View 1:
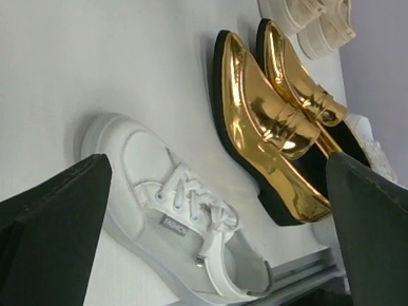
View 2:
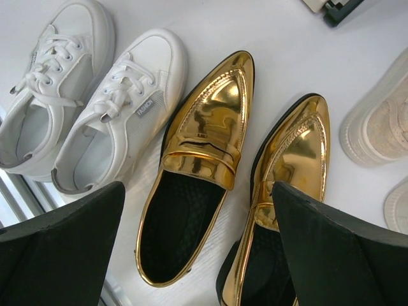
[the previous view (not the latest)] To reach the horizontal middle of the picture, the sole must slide left.
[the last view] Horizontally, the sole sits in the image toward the right.
